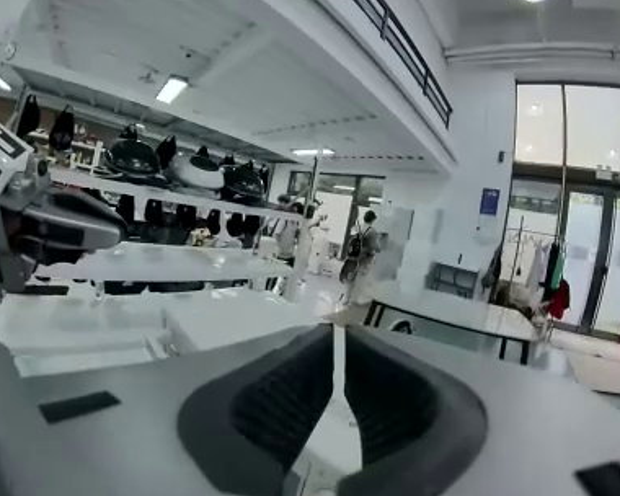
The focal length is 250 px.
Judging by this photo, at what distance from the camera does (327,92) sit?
8.049 feet

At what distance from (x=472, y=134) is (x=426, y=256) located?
2340 mm

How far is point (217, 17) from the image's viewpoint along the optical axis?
1422mm

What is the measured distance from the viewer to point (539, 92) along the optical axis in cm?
258.0

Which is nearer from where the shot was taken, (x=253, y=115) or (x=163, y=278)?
(x=163, y=278)

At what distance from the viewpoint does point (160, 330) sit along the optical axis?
139.8 centimetres

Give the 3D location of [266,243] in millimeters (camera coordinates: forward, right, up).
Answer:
(2157, -376, 32)

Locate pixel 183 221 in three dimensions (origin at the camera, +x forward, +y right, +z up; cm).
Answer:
(179.1, -95.9, 17.9)

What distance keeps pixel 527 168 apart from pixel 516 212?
2.535ft

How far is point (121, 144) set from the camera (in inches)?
42.42

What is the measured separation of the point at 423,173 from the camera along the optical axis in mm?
4065

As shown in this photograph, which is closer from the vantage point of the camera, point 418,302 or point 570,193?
point 418,302

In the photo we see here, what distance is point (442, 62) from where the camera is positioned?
3.295 m

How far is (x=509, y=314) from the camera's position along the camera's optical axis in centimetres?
151.3

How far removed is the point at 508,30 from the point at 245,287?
231.64 inches

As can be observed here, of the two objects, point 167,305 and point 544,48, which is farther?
point 544,48

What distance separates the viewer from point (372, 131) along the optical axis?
3064 millimetres

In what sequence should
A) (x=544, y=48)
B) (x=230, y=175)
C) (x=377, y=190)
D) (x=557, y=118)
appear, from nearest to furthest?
(x=230, y=175), (x=544, y=48), (x=557, y=118), (x=377, y=190)

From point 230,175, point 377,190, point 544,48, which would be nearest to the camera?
point 230,175

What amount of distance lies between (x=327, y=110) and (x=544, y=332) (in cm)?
447.4

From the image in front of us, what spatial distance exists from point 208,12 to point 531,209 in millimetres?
4870

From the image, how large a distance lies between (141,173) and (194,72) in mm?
2124

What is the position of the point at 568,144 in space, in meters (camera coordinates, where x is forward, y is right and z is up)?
(2.400, 4.100, 1.488)
